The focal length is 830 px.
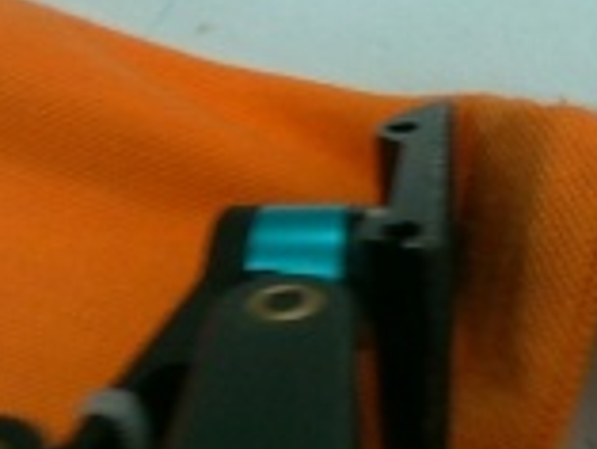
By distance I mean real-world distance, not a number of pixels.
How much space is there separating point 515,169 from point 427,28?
40 mm

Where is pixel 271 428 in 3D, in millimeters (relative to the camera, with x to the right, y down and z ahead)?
(-2, 15, 62)

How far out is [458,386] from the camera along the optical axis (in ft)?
0.312

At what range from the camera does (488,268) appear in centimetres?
9.7

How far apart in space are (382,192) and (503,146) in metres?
0.016

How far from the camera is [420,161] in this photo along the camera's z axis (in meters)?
0.092

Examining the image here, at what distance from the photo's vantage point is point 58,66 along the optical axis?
12.2 cm

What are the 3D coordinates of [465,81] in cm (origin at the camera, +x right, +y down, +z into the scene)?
(2.5, -2.2, 12.3)

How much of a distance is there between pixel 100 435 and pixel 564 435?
5.0 cm

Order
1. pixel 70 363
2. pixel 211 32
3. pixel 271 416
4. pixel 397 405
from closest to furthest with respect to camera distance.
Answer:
1. pixel 271 416
2. pixel 397 405
3. pixel 70 363
4. pixel 211 32

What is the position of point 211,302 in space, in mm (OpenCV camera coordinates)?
(-8, 8, 84)

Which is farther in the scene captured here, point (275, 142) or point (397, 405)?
point (275, 142)

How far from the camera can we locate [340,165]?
4.38 inches

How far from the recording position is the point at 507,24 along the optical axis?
126 mm

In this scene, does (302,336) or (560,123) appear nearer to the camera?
(302,336)

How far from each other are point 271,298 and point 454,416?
3.0 cm

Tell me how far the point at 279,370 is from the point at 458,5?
3.21 inches

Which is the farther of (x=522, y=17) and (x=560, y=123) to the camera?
(x=522, y=17)

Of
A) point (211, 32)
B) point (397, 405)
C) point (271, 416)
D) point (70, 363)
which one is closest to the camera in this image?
point (271, 416)

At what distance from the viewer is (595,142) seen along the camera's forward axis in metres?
0.093

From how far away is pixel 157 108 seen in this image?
0.116 metres

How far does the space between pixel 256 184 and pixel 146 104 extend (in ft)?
0.062

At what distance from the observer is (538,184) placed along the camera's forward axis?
9.5cm
